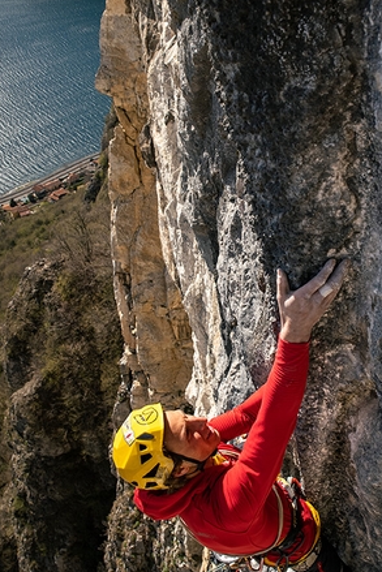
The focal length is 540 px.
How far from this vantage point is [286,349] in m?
2.38

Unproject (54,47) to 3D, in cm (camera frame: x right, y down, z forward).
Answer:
(-1304, -2285, 5200)

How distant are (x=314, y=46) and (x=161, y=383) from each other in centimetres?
850

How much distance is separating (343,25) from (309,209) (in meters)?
0.72

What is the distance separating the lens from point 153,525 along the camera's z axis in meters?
10.3

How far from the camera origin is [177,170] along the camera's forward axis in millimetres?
4566

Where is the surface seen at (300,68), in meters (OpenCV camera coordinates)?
(0.43, -0.85, 2.04)

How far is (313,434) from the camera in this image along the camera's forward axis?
2.83 m

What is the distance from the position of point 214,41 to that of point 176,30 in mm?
914

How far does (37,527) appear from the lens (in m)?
16.0

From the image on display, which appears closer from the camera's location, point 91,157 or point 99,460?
point 99,460

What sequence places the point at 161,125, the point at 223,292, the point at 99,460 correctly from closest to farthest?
1. the point at 223,292
2. the point at 161,125
3. the point at 99,460

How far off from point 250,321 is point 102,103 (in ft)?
148

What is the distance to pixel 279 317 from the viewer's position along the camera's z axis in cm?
266

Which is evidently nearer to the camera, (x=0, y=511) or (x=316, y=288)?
(x=316, y=288)

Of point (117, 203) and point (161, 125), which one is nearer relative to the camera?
point (161, 125)

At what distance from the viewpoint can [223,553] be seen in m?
2.98

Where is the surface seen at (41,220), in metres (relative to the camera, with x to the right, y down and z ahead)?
(-8.93, -3.91, 32.70)

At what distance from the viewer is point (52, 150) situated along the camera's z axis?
41.2m

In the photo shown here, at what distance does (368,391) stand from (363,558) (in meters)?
1.15

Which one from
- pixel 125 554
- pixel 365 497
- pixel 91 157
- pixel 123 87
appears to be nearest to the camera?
pixel 365 497

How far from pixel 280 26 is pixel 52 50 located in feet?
183

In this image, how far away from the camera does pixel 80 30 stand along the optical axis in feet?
181
